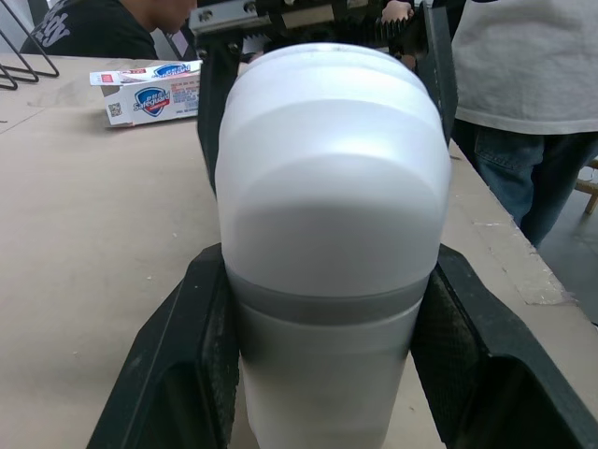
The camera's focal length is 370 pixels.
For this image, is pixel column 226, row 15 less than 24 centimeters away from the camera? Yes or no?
yes
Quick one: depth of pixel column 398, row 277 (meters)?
0.064 meters
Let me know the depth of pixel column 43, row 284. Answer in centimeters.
16.5 centimeters
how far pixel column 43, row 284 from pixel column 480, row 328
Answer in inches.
7.1 inches
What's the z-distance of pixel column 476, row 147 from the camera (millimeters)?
682 millimeters
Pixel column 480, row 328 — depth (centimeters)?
6.0 centimeters
